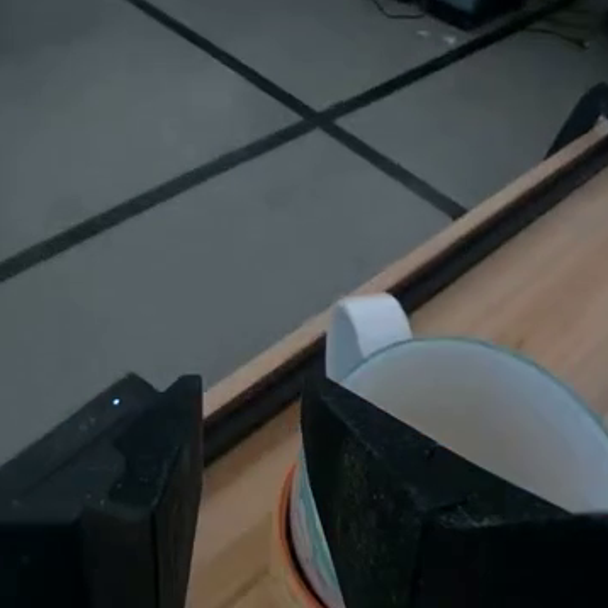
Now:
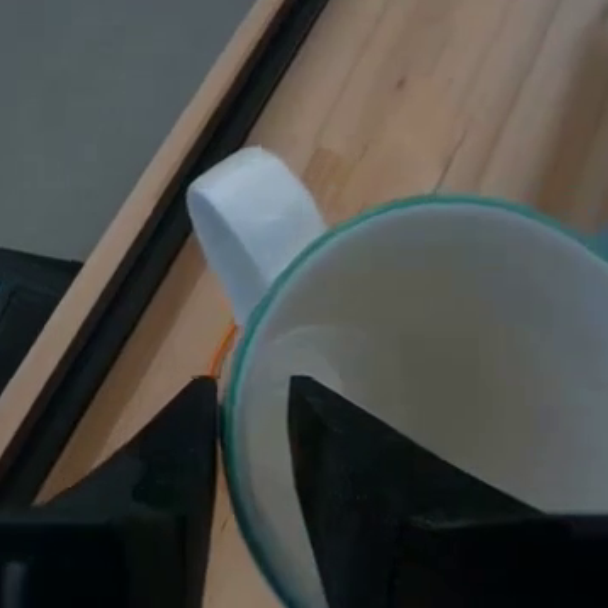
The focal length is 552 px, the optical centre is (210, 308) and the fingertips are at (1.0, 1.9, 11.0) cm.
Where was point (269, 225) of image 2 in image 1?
[375, 337]
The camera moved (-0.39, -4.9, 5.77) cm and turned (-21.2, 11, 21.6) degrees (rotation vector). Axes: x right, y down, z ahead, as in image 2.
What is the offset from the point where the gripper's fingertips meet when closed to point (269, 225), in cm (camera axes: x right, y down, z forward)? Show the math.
Same point in image 1: (375, 337)
Lens distortion: small
Without the rotation = (375, 337) rotated by (21.2, -11, -21.6) degrees = (233, 88)
Disparity in y = 88 - 225 = -137 px
Pixels from centre = 88 - 308 = -220 px
Depth = (focal length * move down - pixels from centre * move ahead) / disparity = (552 * (-4.9) - (-220) * 5.77) / (-137) = (-2704.8 - (-1269.4)) / (-137) = -1435.4 / (-137) = 10.5 cm
Right of the camera = (x - centre x) * depth / focal length = (269 - 210) * 10.5 / 552 = 1.1 cm
Down from the camera = (y - centre y) * depth / focal length = (225 - 308) * 10.5 / 552 = -1.6 cm
Offset = (right, down, depth) - fingertips = (1.1, -1.6, 10.5) - (1.0, 1.9, 11.0) = (0.1, -3.5, -0.5) cm
Between the fingers? no
